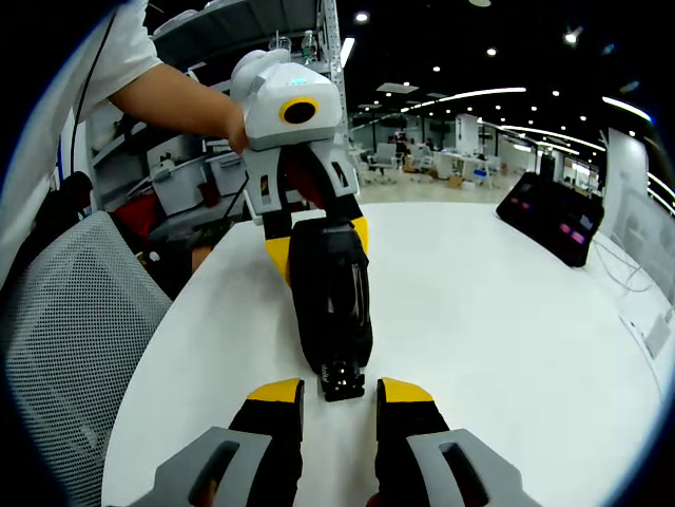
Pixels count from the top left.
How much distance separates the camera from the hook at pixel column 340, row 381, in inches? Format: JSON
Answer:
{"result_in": 5.0}
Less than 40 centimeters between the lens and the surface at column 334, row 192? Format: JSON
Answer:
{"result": true}
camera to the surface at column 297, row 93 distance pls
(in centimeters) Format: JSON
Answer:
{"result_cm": 10.6}
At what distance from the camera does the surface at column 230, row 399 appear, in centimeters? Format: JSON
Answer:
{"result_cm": 12.9}
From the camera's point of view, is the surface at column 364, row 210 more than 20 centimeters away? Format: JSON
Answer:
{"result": true}
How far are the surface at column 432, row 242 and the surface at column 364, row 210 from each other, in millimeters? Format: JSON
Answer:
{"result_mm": 189}
